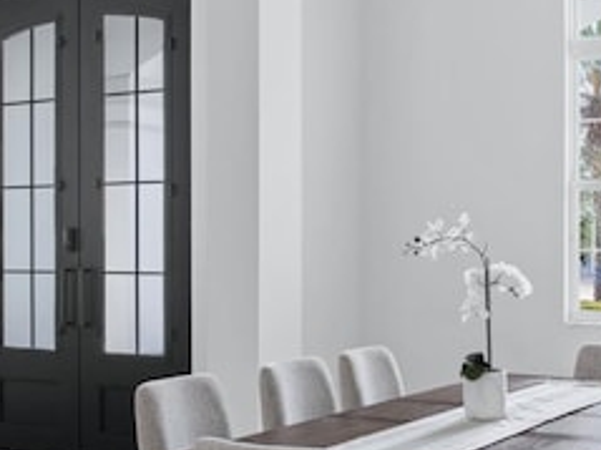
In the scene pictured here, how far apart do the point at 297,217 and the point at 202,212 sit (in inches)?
25.6

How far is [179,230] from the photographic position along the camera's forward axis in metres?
6.65

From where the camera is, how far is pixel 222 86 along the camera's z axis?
592 centimetres

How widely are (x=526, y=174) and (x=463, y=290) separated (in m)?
0.74

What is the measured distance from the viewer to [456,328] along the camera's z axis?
663 cm

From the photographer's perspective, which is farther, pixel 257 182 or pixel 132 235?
pixel 132 235

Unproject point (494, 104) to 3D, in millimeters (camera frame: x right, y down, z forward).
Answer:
(1056, -658, 6569)

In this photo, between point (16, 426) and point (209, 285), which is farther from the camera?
point (16, 426)

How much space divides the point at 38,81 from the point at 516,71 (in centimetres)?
284

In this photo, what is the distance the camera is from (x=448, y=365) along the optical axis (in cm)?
667

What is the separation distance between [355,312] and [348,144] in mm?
967

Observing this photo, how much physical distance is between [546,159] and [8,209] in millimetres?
3259

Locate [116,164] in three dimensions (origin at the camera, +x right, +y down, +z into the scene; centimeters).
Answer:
(-106, -35, 690)

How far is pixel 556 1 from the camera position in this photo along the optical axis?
252 inches

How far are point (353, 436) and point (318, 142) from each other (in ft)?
10.5

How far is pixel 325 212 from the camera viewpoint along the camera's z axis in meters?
6.59

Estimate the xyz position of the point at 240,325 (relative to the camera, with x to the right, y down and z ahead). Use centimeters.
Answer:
(-30, 49, 582)

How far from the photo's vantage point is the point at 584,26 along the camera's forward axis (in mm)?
6450

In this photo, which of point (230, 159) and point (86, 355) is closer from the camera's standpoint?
point (230, 159)

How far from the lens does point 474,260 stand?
6.70 m

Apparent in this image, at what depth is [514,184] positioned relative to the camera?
256 inches
